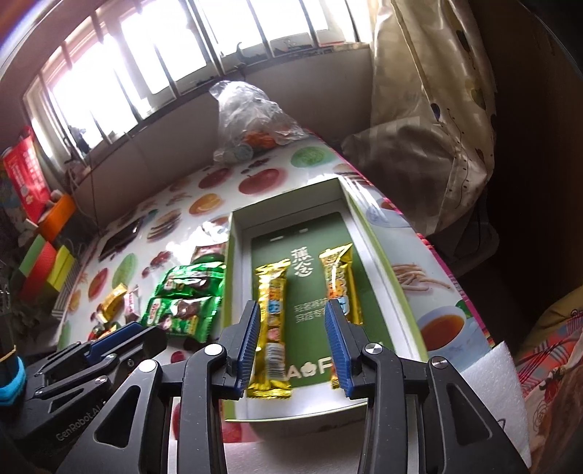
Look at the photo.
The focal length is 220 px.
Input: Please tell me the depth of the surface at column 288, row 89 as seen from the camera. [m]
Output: The depth is 0.511 m.
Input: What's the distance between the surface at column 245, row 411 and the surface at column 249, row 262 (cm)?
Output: About 16.6 cm, straight-line.
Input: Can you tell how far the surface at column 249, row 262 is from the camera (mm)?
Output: That's 263 mm.
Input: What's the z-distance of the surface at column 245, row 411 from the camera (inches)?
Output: 5.8 in from the camera.
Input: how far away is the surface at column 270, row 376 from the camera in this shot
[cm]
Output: 15.4 cm, roughly.
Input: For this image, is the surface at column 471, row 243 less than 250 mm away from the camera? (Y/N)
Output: N
